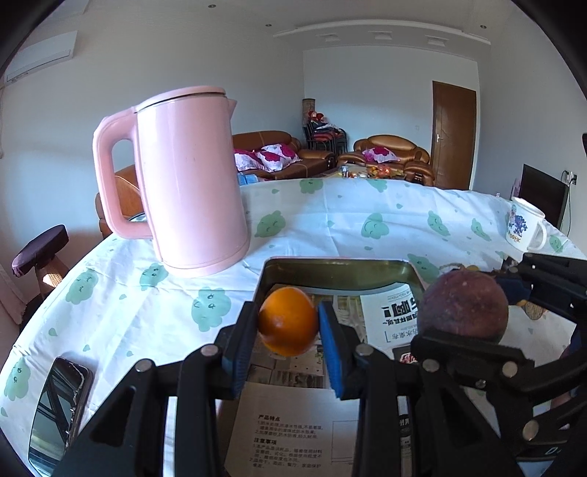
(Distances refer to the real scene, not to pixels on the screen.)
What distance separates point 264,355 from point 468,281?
157mm

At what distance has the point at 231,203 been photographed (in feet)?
0.90

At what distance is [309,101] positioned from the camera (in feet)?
12.59

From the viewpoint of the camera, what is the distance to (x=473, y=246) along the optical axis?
301 mm

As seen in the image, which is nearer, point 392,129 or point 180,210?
point 180,210

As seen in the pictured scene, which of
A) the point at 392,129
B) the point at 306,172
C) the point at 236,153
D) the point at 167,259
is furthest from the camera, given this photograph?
the point at 392,129

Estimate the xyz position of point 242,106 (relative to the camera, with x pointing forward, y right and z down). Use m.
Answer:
(2.715, -0.645, -2.095)

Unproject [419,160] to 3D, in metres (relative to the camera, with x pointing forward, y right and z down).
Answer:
(2.939, 2.124, -1.460)

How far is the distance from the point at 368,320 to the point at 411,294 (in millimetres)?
52

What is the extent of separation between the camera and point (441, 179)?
3314mm

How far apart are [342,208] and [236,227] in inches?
7.54

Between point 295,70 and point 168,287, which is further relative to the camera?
point 295,70

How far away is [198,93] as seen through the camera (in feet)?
0.60

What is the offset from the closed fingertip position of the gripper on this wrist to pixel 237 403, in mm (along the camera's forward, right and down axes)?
(2, -36, 76)

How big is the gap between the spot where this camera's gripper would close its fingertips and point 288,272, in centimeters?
9.8

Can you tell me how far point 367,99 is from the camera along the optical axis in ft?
10.81

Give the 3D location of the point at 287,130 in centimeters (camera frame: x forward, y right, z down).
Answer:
(370.0, 1.0, -220.3)

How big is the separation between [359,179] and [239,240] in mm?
263

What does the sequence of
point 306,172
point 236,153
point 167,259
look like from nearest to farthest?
point 167,259
point 236,153
point 306,172

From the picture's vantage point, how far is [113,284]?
0.24 m

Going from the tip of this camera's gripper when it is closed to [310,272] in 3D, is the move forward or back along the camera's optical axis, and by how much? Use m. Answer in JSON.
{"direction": "forward", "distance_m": 0.094}

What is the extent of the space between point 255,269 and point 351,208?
20.7 centimetres

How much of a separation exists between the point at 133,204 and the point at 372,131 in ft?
13.32

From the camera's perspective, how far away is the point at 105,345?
0.538 ft

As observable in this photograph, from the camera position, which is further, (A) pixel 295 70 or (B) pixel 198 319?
(A) pixel 295 70

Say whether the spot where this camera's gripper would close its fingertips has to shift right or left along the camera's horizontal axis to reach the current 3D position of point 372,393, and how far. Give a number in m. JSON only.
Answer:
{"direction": "right", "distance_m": 0.026}

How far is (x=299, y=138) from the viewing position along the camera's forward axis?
13.181 feet
